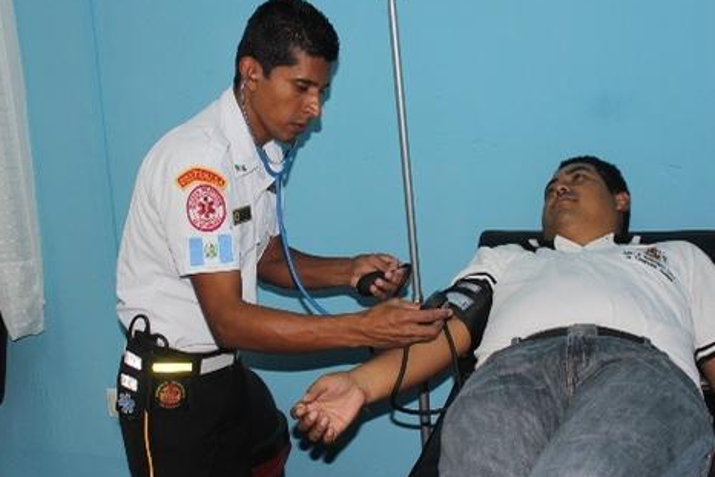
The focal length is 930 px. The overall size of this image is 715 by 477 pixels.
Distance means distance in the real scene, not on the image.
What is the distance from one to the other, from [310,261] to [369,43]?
0.54 metres

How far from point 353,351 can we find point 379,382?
0.58 meters

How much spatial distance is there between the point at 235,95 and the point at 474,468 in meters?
0.84

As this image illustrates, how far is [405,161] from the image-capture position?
2.01 m

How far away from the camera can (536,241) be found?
2071mm

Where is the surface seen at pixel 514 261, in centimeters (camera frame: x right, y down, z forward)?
(34, 5, 202)

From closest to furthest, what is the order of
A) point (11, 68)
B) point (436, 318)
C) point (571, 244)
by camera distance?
point (436, 318) → point (571, 244) → point (11, 68)

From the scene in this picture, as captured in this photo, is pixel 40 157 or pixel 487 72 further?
pixel 40 157

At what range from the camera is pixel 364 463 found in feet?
7.96

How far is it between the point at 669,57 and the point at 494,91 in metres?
0.38

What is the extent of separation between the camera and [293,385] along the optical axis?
2457 mm

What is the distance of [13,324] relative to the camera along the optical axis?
8.04ft

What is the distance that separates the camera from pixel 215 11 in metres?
2.31

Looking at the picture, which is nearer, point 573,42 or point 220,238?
point 220,238

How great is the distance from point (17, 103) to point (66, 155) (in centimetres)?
18

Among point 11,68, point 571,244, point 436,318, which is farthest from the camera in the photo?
point 11,68

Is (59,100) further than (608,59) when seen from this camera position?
Yes

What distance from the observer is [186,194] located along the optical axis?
1675 millimetres

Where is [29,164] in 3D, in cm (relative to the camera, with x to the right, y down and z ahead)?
(-87, -19, 246)

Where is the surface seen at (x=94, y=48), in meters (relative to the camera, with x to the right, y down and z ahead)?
(-0.68, -0.49, 2.41)

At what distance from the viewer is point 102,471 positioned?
8.83 ft

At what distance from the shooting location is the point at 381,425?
238 centimetres

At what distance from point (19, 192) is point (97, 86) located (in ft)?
1.13
